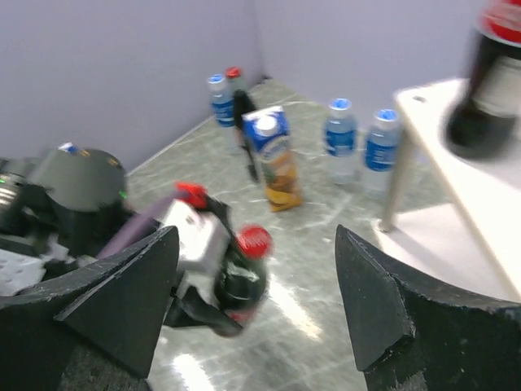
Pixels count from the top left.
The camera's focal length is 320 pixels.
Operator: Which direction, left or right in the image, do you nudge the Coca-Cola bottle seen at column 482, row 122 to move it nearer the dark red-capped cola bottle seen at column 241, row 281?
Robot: Left
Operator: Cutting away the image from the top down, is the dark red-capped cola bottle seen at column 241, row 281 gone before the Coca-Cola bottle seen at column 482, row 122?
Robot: No
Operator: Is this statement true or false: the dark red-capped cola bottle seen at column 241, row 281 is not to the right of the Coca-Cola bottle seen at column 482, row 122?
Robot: True
